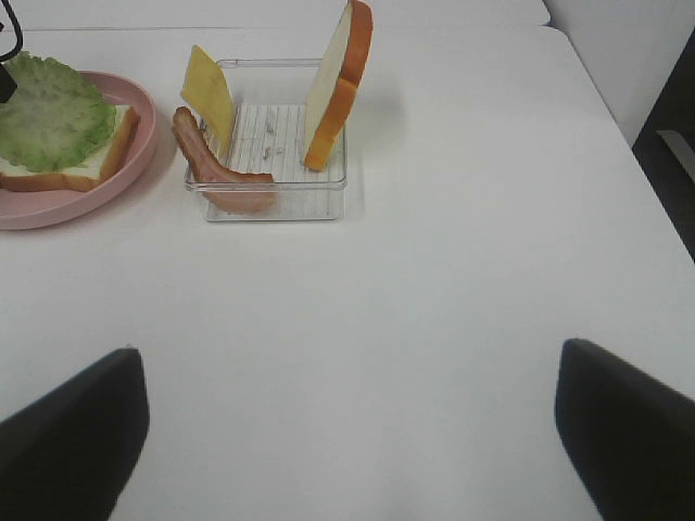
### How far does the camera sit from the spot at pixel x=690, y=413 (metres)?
About 0.087 metres.

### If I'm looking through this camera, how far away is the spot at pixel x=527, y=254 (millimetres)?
Maybe 454 millimetres.

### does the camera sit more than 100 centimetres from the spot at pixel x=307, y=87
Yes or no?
No

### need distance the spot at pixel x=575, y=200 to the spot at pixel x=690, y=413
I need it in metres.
approx 0.441 metres

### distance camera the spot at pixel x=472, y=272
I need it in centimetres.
The spot at pixel x=472, y=272 sits about 44.1 centimetres away.

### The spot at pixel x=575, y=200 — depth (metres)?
It's about 0.495 metres away.

